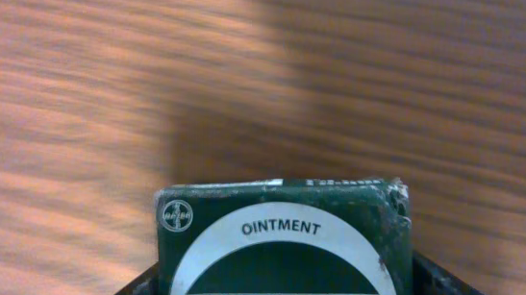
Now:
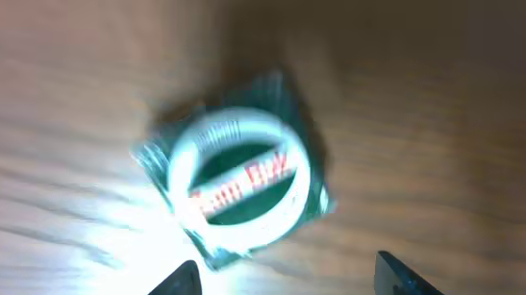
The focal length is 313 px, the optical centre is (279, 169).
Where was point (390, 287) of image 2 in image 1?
on the gripper
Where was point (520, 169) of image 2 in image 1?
out of view
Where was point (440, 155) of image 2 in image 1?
out of view
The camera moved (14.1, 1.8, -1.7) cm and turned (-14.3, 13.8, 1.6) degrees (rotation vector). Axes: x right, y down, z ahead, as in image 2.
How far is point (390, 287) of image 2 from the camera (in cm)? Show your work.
Match in image 1: it moves with the camera, so can't triangulate
Depth ≈ 8.3 cm
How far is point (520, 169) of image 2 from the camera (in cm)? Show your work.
Match in image 1: out of view, so can't triangulate
Depth ≈ 18.4 cm
